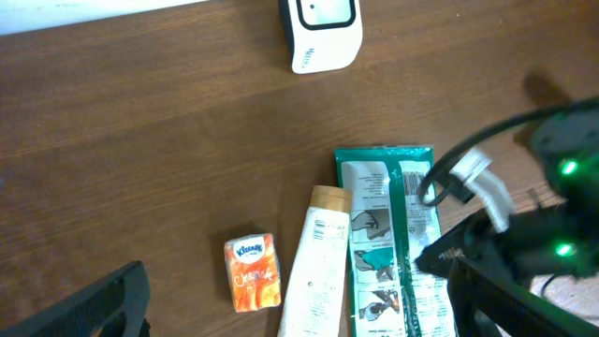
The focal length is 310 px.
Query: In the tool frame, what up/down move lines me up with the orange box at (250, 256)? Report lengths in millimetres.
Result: 161 millimetres down
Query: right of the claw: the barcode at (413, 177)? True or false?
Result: true
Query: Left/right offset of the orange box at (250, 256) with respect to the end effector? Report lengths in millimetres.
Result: 55 millimetres to the left
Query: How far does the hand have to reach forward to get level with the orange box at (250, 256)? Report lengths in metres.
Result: 0.187 metres
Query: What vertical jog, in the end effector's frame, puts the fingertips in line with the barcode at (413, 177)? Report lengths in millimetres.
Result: 113 millimetres down
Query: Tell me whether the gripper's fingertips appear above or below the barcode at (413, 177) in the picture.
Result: below
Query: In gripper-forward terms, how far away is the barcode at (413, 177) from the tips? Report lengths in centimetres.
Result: 28.3 centimetres
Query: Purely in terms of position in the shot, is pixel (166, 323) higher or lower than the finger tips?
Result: lower
